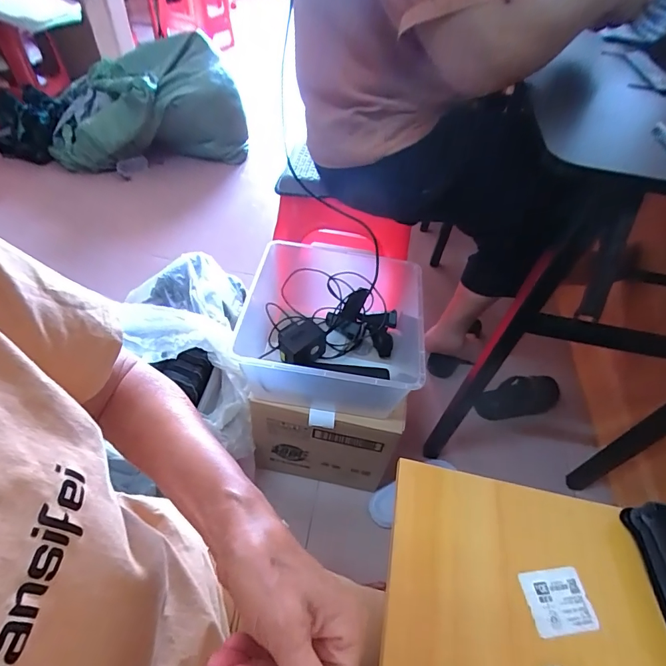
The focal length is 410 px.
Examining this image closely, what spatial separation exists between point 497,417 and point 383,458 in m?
0.46

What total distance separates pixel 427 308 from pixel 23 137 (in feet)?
5.37

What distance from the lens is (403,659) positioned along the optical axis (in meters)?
0.32

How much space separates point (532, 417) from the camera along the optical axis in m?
1.12

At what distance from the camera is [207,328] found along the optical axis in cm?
76.2

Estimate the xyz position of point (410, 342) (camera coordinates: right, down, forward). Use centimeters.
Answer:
(15.8, 2.0, 82.9)

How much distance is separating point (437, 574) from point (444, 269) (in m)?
1.22

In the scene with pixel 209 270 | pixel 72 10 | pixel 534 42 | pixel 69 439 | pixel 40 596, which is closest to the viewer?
pixel 40 596

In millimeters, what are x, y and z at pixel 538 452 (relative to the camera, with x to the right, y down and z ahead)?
(513, 299, 1011)

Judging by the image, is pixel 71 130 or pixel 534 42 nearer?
pixel 534 42

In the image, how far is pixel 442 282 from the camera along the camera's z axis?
4.923ft

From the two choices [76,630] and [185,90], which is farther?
[185,90]

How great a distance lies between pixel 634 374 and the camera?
41.54 inches

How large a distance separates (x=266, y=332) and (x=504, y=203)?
534mm

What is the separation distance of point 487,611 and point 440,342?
2.757ft

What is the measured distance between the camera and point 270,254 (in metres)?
0.81

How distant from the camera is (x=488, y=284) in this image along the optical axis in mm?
1063

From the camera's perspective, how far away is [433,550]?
0.38m

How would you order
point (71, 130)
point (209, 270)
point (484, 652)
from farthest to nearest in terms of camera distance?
point (71, 130) > point (209, 270) > point (484, 652)

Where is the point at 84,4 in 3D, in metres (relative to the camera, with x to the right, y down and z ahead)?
(-1.177, -1.551, 1.919)

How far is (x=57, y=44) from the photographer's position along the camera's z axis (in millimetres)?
1836

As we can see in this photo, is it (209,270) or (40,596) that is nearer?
(40,596)

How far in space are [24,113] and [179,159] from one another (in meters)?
0.56
